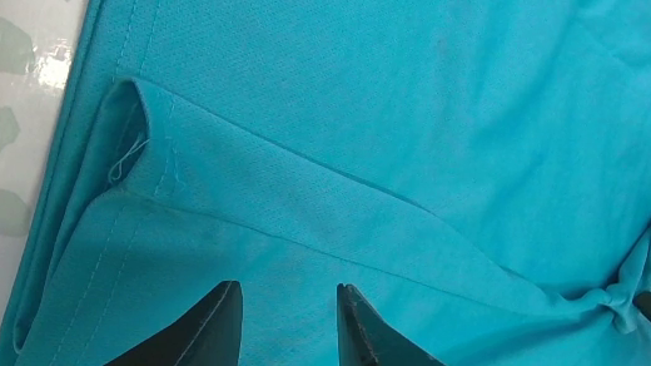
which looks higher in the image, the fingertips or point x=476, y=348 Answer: the fingertips
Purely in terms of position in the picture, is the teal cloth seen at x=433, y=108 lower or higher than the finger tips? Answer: higher
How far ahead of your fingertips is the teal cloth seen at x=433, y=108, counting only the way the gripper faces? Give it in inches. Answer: roughly 4.6 in
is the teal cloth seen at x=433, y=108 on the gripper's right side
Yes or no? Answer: yes
